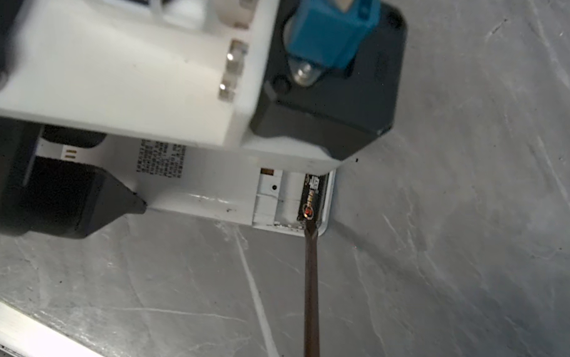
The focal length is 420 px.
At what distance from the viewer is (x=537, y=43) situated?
23.6 cm

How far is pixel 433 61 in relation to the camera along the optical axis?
233mm

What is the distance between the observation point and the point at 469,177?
220mm

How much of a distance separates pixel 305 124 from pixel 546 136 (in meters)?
0.190

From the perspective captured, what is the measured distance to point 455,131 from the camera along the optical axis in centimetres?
22.5

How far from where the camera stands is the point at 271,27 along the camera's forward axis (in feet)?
0.301

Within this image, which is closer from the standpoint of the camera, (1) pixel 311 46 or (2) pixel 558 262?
(1) pixel 311 46

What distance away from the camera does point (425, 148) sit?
22.3 centimetres

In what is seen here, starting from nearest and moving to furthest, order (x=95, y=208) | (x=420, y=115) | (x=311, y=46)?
(x=311, y=46)
(x=95, y=208)
(x=420, y=115)

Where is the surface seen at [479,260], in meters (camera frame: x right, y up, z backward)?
(0.102, -0.040, -0.212)

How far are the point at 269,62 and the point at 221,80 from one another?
0.012 m

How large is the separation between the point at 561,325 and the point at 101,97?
0.757 ft

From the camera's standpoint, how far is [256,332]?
20.4cm

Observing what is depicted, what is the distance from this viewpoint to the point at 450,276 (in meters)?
0.210

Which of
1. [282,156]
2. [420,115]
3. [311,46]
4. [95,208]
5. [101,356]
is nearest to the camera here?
[311,46]

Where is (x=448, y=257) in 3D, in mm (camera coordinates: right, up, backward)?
(86, -38, -212)

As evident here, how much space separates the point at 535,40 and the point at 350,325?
182mm

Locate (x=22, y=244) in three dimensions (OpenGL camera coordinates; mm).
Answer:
(-126, -31, -211)

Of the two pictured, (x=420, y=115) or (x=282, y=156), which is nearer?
(x=282, y=156)

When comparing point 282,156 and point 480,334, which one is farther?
point 480,334

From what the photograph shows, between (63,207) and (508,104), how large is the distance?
0.219 meters

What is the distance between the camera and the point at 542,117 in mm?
227

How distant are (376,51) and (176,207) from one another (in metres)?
0.136
